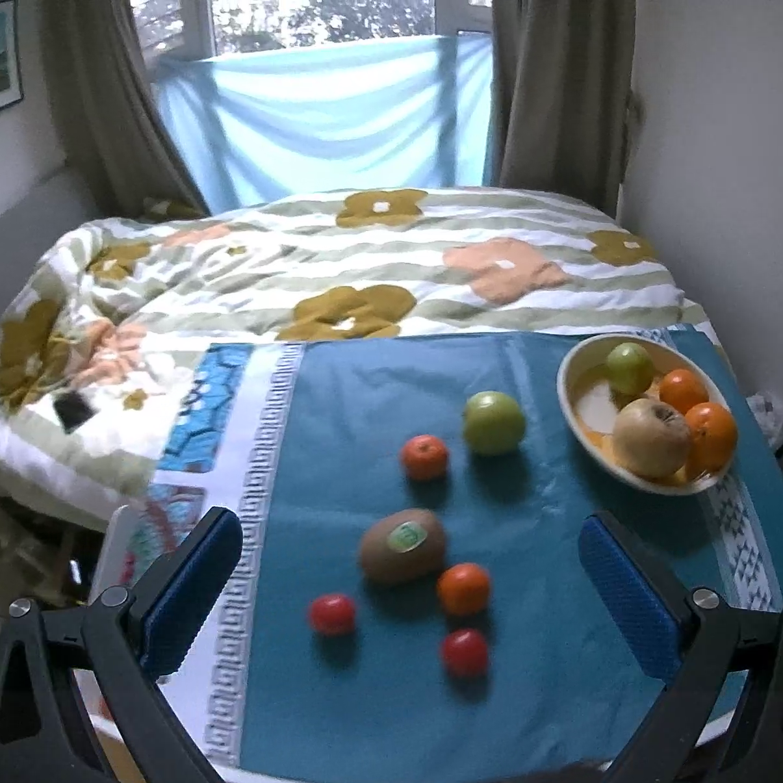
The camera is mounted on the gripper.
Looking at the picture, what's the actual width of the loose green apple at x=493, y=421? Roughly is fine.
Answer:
about 5 centimetres
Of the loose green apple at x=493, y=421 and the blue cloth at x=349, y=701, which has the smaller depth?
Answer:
the blue cloth
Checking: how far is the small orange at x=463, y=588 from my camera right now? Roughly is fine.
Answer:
about 24 centimetres
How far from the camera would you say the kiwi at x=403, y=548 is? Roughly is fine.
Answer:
about 25 centimetres
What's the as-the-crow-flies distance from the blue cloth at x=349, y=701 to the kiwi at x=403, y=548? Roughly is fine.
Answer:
about 12 centimetres
